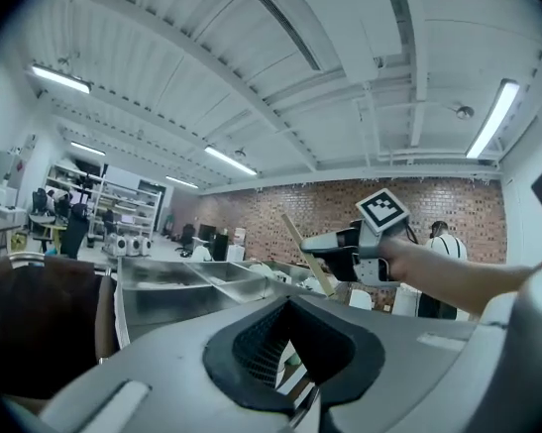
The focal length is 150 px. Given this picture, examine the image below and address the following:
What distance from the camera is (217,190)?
4.636 meters

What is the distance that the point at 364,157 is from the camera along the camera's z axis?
7.431 feet

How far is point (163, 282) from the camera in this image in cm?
42.3

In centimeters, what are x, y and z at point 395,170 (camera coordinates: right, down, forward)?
(191.0, -70.2, 181.0)

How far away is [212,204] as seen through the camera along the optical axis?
4873mm

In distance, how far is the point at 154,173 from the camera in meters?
4.043

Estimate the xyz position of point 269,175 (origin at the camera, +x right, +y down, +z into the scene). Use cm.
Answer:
(-5.4, -100.4, 361.1)

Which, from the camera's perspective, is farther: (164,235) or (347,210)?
(164,235)

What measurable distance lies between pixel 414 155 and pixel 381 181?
65.9 cm

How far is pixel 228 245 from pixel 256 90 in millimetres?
3370

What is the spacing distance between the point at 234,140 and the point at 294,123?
1.223 meters

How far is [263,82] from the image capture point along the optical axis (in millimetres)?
1376

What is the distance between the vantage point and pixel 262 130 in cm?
221.6

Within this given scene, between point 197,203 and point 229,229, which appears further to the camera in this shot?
point 197,203

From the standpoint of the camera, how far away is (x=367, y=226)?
207 millimetres

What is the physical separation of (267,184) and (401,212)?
340.0 centimetres
